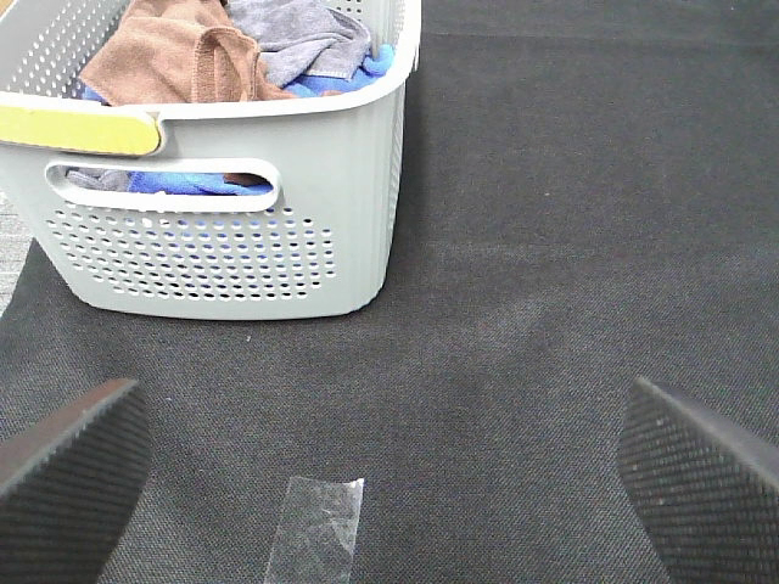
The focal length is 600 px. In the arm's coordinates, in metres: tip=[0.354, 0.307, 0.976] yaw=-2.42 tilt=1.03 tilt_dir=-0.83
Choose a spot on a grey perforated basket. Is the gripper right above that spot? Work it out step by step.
Grey perforated basket: at (230, 243)
Going straight down, the gripper lands: below the image
Error right in the image ~ -0.092 m
Error up in the image ~ 0.180 m
Image right, in the arm's axes = (cos(yaw), sin(yaw)) = (cos(-2.42), sin(-2.42)) = (-0.751, -0.661)
Image up, in the arm's axes = (-sin(yaw), cos(yaw)) = (0.661, -0.751)
Move = error right * image right + error up * image up = -0.092 * (-0.751, -0.661) + 0.180 * (0.661, -0.751) = (0.188, -0.074) m
Target = tip + move = (0.354, 0.307) + (0.188, -0.074) = (0.542, 0.233) m
Distance to move = sqrt(0.188**2 + (-0.074)**2) = 0.202 m
Lined up (within 0.02 m)? 0.202 >= 0.02, so no
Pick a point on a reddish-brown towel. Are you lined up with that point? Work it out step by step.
Reddish-brown towel: at (183, 56)
Going straight down, the gripper lands: below the image
Error right in the image ~ -0.152 m
Error up in the image ~ 0.352 m
Image right, in the arm's axes = (cos(yaw), sin(yaw)) = (cos(-2.42), sin(-2.42)) = (-0.751, -0.661)
Image up, in the arm's axes = (-sin(yaw), cos(yaw)) = (0.661, -0.751)
Move = error right * image right + error up * image up = -0.152 * (-0.751, -0.661) + 0.352 * (0.661, -0.751) = (0.347, -0.164) m
Target = tip + move = (0.354, 0.307) + (0.347, -0.164) = (0.701, 0.143) m
Distance to move = sqrt(0.347**2 + (-0.164)**2) = 0.384 m
Lined up (within 0.02 m)? 0.384 >= 0.02, so no
